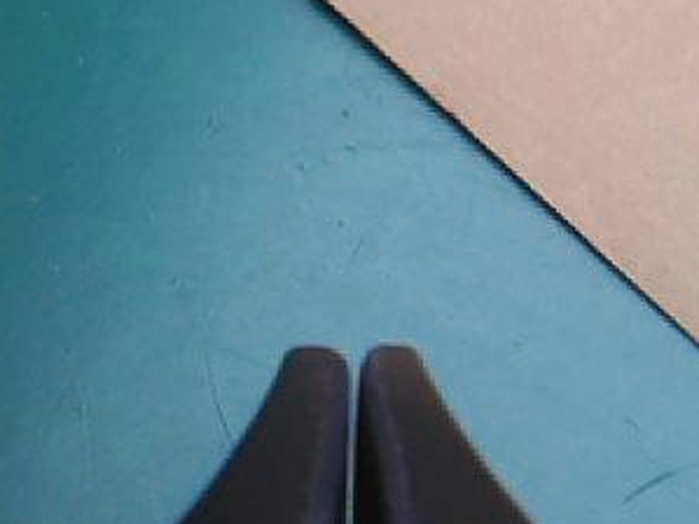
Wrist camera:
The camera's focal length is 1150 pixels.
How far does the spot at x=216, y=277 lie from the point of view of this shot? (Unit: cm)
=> Estimated at 23.3cm.
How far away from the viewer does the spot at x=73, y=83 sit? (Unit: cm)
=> I'd say 24.1cm.
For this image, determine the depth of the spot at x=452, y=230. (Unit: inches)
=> It's roughly 9.3in from the lens.
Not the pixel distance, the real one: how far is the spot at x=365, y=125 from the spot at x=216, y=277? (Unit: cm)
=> About 4.4cm.
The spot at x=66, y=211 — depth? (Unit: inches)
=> Roughly 9.2in.
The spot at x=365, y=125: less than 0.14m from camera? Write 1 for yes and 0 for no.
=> 0
